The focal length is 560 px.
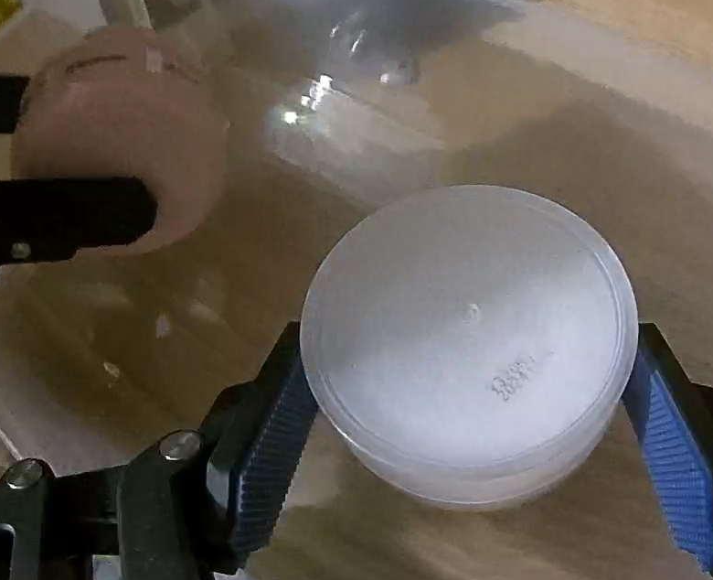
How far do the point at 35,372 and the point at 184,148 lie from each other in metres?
0.116

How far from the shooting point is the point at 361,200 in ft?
0.642

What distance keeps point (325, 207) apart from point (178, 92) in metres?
0.081

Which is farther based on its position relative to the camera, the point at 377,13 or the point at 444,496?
the point at 377,13

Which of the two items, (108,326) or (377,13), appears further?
(108,326)

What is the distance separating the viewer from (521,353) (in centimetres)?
9.4

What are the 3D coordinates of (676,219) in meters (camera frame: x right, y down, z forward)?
(0.102, -0.020, 0.159)

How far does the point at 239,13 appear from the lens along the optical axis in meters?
0.219

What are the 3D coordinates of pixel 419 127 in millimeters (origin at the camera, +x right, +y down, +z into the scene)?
(23, -60, 204)

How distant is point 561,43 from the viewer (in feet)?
0.418

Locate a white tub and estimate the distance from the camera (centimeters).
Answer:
[469, 328], 10.0 centimeters

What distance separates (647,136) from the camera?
13.8 cm

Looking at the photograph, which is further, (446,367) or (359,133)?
(359,133)

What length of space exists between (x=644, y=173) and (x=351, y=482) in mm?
127

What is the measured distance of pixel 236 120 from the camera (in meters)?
0.220

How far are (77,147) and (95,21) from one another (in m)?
0.097

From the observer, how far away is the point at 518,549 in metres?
0.143

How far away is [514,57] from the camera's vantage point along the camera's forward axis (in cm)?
14.3
